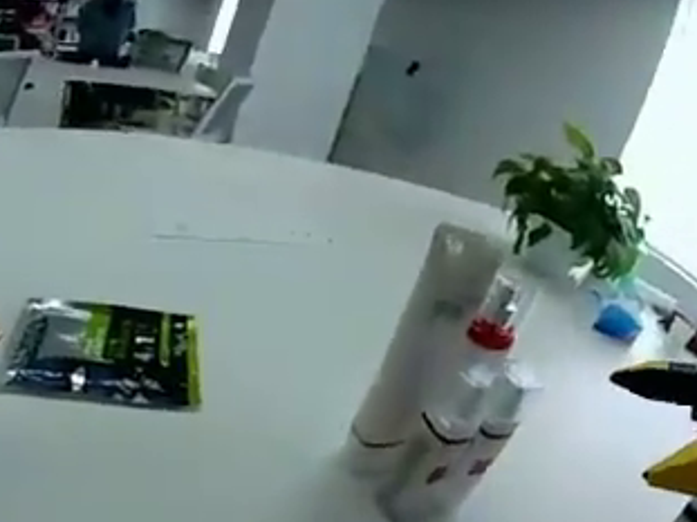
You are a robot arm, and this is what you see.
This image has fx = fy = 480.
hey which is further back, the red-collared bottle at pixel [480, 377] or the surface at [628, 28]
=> the surface at [628, 28]
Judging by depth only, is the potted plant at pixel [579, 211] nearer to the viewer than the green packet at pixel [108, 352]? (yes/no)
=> no
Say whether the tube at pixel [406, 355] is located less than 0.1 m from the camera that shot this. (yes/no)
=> no
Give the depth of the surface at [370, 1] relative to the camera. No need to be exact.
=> ~295 cm
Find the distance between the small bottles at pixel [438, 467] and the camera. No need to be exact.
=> ~26 cm
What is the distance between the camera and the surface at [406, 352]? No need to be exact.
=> ~28 cm
